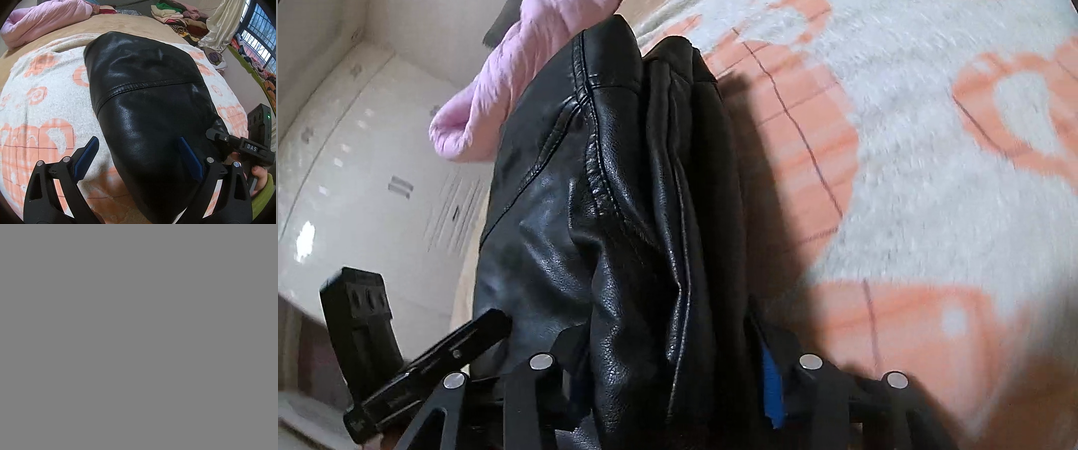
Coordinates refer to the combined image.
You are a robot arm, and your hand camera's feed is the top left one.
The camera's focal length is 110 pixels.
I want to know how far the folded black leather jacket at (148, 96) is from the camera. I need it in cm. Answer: The camera is 11.7 centimetres from the folded black leather jacket at (148, 96).
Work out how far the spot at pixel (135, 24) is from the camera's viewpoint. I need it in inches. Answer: Maybe 24.7 inches.
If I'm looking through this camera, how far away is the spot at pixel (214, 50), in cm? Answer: The depth is 110.1 centimetres.
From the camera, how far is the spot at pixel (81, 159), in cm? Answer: I'd say 7.1 centimetres.
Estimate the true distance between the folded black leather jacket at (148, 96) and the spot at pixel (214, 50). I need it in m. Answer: It comes to 1.753 metres.
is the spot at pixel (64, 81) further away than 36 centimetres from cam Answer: no
